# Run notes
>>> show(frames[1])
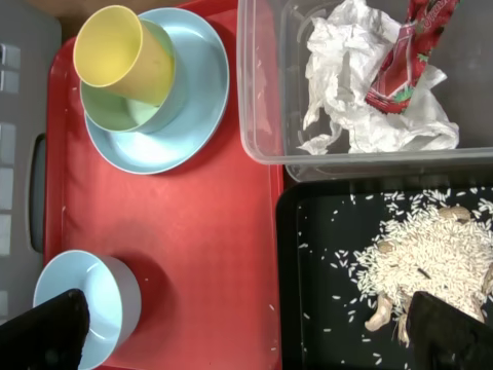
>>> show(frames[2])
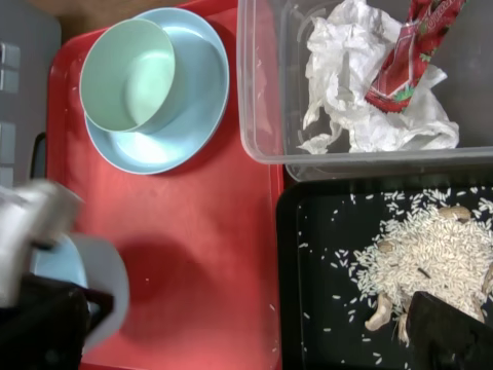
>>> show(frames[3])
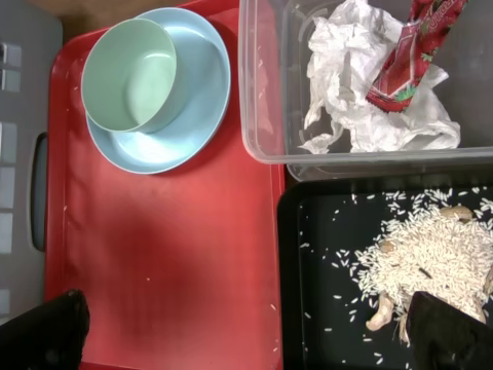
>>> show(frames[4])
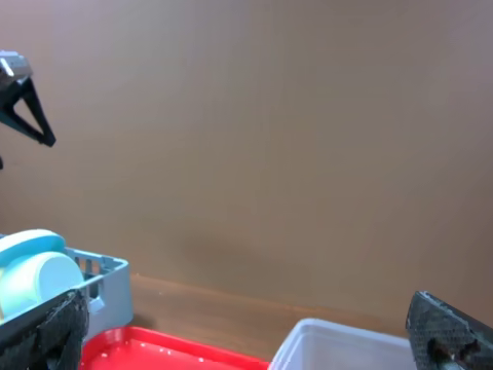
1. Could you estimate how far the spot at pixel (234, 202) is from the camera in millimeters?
Around 660mm
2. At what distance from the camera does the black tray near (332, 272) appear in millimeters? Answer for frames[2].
Around 295mm
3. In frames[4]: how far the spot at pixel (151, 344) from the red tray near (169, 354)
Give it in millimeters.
Around 39mm
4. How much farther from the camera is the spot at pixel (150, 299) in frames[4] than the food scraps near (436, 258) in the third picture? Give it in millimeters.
383mm
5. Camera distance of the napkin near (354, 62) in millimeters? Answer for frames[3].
Around 265mm
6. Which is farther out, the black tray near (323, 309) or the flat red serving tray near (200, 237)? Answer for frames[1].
The flat red serving tray
